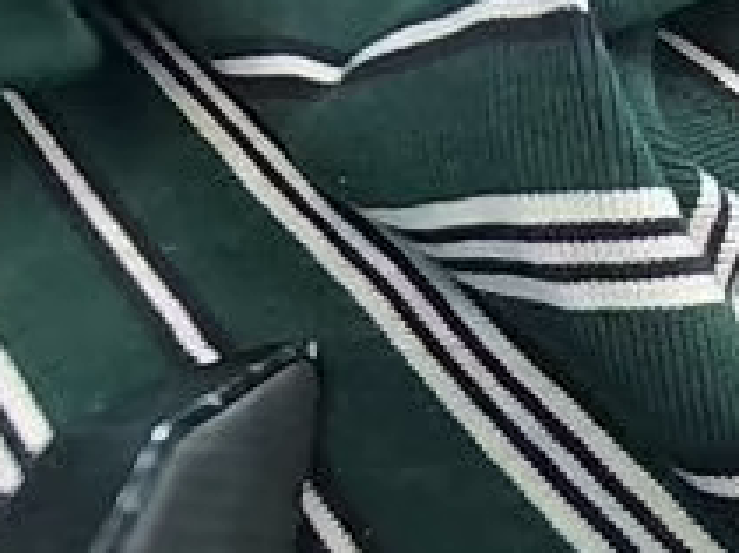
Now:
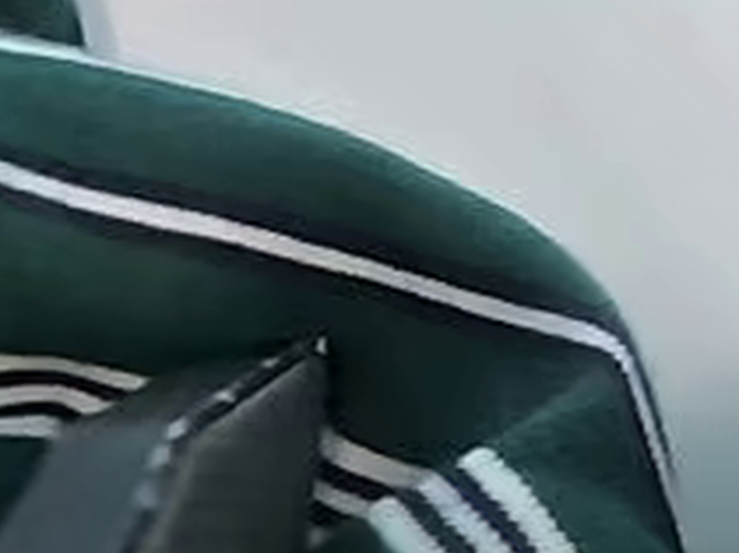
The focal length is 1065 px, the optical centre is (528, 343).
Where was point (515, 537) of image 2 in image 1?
moved
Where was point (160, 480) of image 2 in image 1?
on the gripper
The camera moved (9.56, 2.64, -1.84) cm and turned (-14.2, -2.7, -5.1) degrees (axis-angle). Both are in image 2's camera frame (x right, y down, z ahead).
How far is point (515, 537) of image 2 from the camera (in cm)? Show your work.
Same point in image 1: it moved, so can't triangulate
Depth by eye ≈ 8.6 cm
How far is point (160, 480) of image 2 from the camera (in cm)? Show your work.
Same point in image 1: it moves with the camera, so can't triangulate
Depth by eye ≈ 6.8 cm
